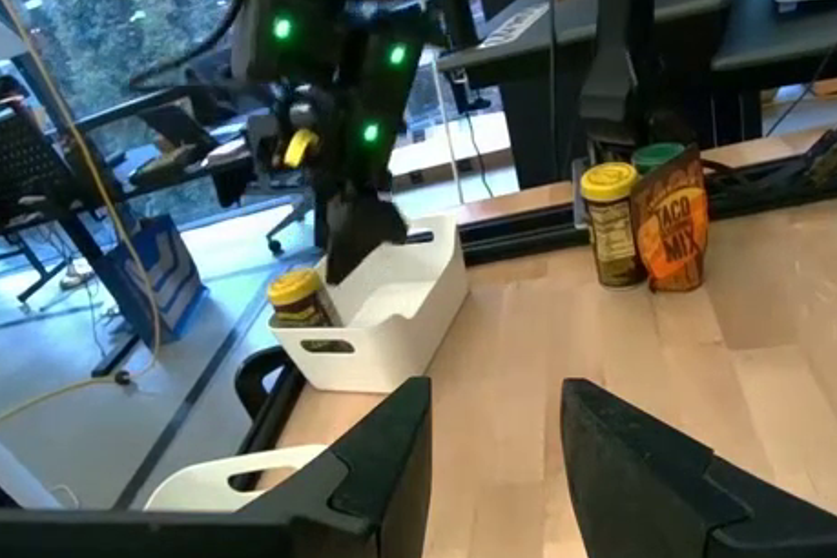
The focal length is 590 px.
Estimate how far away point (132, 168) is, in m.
2.194
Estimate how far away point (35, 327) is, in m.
3.421
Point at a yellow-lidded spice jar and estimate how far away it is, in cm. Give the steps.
Pixel: (609, 179)
Endpoints: (607, 162), (617, 286)
Span in the image = sqrt((617 - 607)**2 + (286 - 162)**2) = 124 px
Real span ~ 11.4 cm
Depth = focal length * real span / span in the image = 590 * 11.4 / 124 = 54.2 cm
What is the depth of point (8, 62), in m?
2.974
